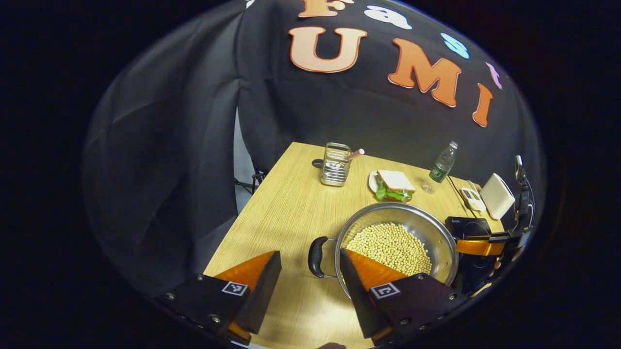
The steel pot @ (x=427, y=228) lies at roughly 254 mm from the camera.
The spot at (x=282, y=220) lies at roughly 312 mm from the camera.
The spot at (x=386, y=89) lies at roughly 480 mm from the camera.
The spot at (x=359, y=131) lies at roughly 623 mm from the camera.
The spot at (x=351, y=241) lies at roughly 263 mm from the camera.
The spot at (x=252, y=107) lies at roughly 614 mm from the camera.
